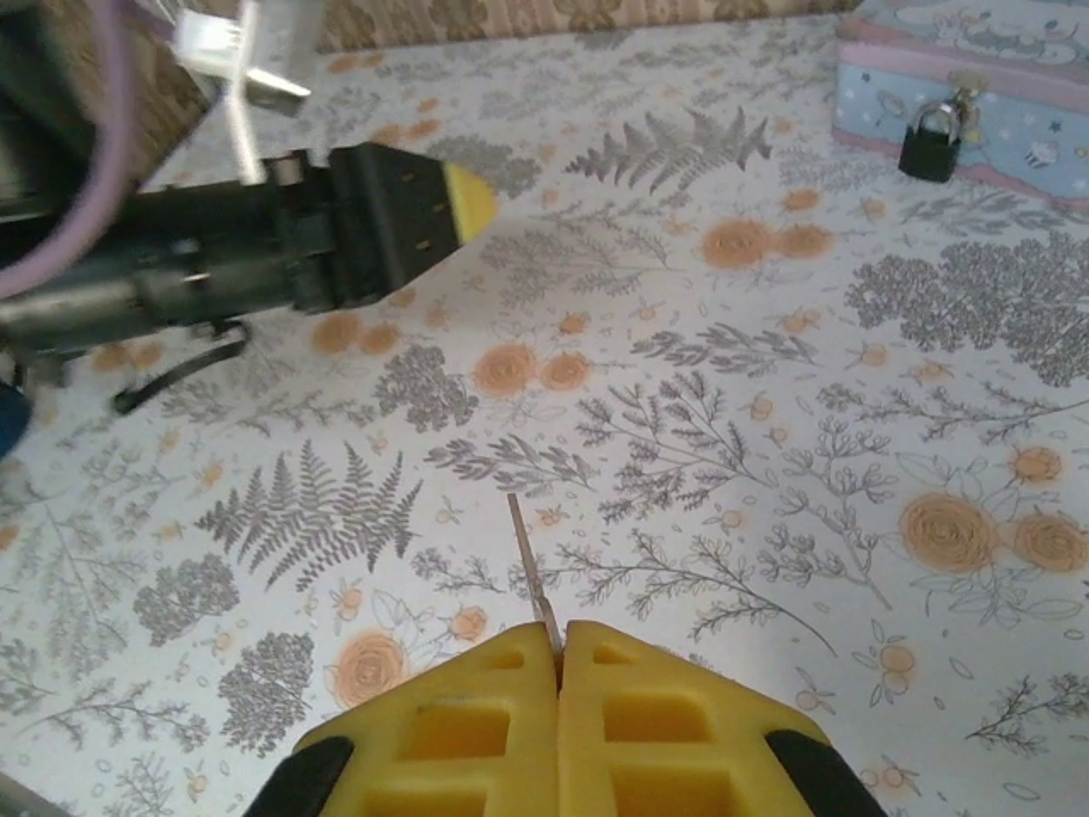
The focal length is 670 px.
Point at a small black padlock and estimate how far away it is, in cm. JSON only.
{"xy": [928, 154], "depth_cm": 41.2}
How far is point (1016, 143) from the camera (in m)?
0.381
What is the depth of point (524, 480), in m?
0.382
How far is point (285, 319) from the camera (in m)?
0.517
